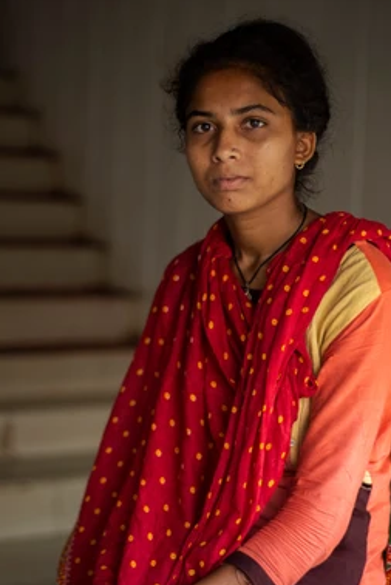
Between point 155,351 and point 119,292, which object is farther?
point 119,292

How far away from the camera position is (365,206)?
3.97 metres

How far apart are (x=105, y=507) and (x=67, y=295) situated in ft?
10.7

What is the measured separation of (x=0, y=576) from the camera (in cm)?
357

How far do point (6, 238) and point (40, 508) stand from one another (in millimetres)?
1662

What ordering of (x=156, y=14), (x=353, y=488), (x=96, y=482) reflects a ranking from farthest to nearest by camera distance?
(x=156, y=14) > (x=96, y=482) > (x=353, y=488)

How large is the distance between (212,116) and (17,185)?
4.03 m

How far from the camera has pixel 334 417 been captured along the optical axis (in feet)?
5.06

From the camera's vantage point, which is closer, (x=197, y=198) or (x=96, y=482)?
(x=96, y=482)

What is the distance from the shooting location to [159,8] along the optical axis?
4.88 metres

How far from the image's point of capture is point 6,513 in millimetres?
3990

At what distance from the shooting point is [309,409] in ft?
5.28

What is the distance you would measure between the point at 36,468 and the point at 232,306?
2.67 meters

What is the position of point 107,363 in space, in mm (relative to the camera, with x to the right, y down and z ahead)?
(-374, 302, 4790)

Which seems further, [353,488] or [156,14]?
[156,14]

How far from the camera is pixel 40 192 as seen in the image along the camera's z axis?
5674mm

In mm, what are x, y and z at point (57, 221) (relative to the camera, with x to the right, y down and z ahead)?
(-663, -342, 5462)

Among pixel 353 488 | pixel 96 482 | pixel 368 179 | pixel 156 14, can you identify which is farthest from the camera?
pixel 156 14

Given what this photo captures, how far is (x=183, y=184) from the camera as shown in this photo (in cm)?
469

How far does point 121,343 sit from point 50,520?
119 cm

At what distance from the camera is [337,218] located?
5.53 ft

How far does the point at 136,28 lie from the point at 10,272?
4.01 ft

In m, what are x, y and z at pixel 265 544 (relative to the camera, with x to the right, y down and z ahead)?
(0.09, 0.34, 1.50)
